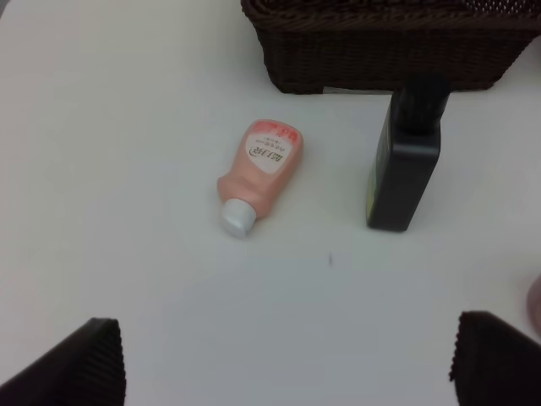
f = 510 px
What's the image-vertical offset of the dark basket near (380, 50) from the gripper's line in the wrist camera? -> 2.2 centimetres up
